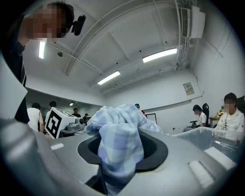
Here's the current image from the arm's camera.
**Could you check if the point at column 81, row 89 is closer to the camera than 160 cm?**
no

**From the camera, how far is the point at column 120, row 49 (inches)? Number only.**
66.6

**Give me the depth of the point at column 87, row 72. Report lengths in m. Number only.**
2.508

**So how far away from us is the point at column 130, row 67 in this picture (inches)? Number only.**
96.1

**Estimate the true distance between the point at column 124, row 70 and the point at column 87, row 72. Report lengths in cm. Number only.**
184.6

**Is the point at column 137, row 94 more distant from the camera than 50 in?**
yes

